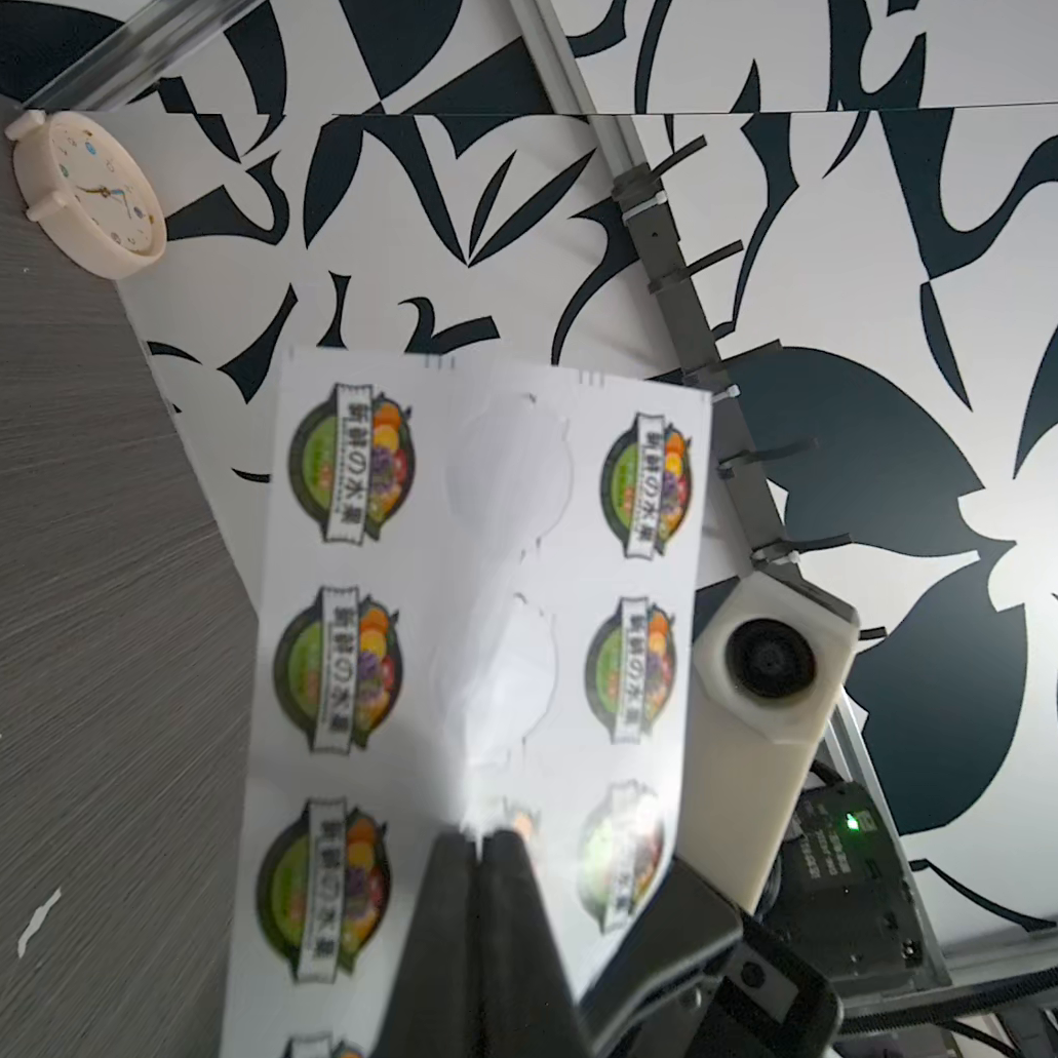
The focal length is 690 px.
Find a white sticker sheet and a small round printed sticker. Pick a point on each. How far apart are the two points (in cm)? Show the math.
White sticker sheet: pixel (484, 496), depth ≈ 9.5 cm
Small round printed sticker: pixel (355, 440), depth ≈ 9.5 cm
Gap across the image ≈ 1.9 cm
Depth gap = 9.5 − 9.5 = 0.0 cm
Straight-line distance = √(gap across the image² + depth gap²) = √(1.9² + 0.0²) = 1.9 cm
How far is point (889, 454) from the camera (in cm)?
56.5
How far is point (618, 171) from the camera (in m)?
0.573
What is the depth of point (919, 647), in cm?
58.0
